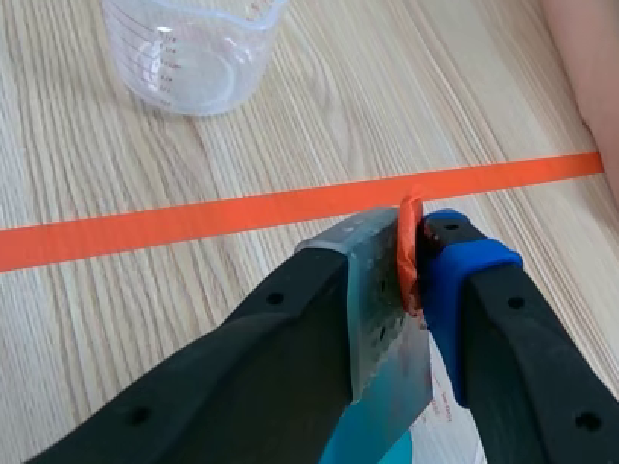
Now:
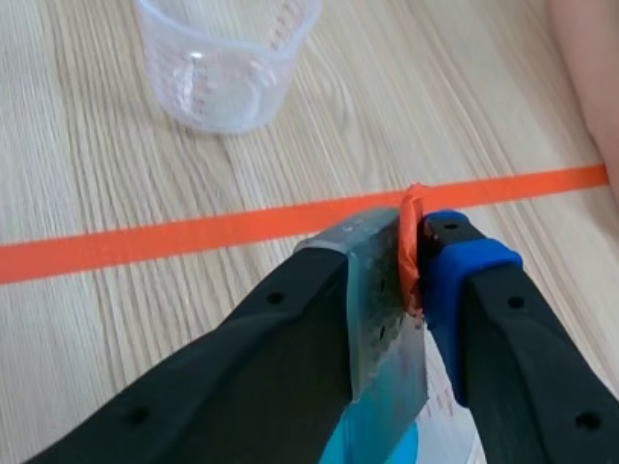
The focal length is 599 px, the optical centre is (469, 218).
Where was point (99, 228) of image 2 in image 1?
[55, 219]
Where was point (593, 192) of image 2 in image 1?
[588, 180]
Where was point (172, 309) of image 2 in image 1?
[138, 307]
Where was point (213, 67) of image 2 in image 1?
[183, 42]
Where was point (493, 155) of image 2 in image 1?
[484, 141]
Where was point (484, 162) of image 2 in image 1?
[475, 148]
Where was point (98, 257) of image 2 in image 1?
[53, 251]
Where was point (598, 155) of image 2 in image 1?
[592, 142]
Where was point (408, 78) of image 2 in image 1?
[394, 59]
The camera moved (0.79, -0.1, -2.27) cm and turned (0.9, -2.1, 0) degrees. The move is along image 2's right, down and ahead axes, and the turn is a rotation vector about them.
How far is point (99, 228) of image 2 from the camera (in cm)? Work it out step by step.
Match in image 1: (55, 219)
Lens distortion: too large to triangulate
Depth ≈ 29.6 cm
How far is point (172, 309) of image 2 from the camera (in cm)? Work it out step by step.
Match in image 1: (138, 307)
Lens distortion: small
Without the rotation = (138, 307) rotated by (-0.9, 2.1, 0) degrees = (165, 315)
Disparity in x = 165 - 172 = -7 px, too small to triangulate
Depth ≈ 29.0 cm
